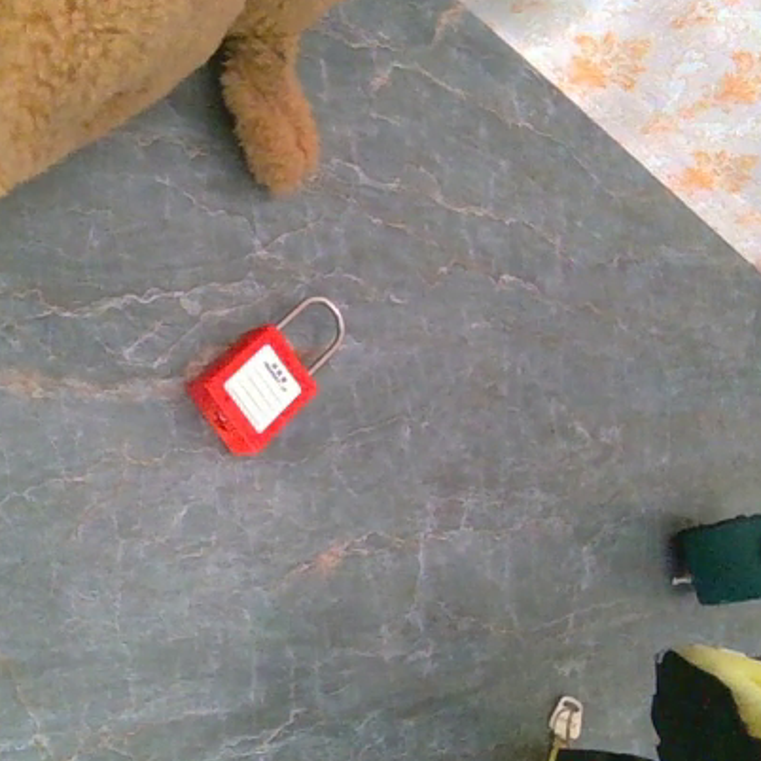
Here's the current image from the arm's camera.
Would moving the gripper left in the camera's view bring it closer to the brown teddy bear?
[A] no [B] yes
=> [B]
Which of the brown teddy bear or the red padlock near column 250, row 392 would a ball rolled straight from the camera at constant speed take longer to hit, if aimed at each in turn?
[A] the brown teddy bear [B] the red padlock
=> [B]
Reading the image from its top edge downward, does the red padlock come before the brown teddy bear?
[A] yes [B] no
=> [B]
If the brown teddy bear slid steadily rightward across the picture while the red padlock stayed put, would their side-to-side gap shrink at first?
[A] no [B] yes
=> [B]
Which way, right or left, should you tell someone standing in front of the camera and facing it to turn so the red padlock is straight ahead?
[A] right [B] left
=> [A]
